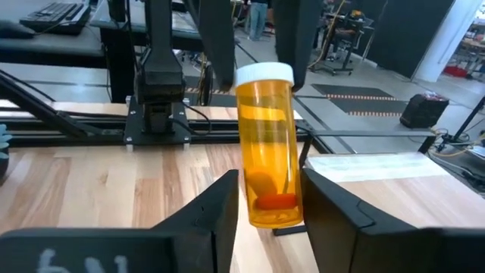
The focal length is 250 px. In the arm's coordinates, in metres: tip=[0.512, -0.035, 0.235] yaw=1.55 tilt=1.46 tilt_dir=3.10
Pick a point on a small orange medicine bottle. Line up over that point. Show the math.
Small orange medicine bottle: pixel (263, 78)
Where the gripper would land: (269, 179)
Offset right in the image ≈ -0.010 m
Offset up in the image ≈ 0.007 m
Image right, in the arm's axes = (cos(yaw), sin(yaw)) = (cos(1.55), sin(1.55)) = (0.021, 1.000)
Image up, in the arm's axes = (-sin(yaw), cos(yaw)) = (-1.000, 0.021)
Move = offset right × image right + offset up × image up = -0.010 × (0.021, 1.000) + 0.007 × (-1.000, 0.021) = (-0.007, -0.010) m
New position = tip + move = (0.512, -0.035) + (-0.007, -0.010) = (0.505, -0.045) m
Length of the move = √((-0.007)² + (-0.010)²) = 0.012 m
Already lined up (within 0.02 m)? 0.012 < 0.02, so yes
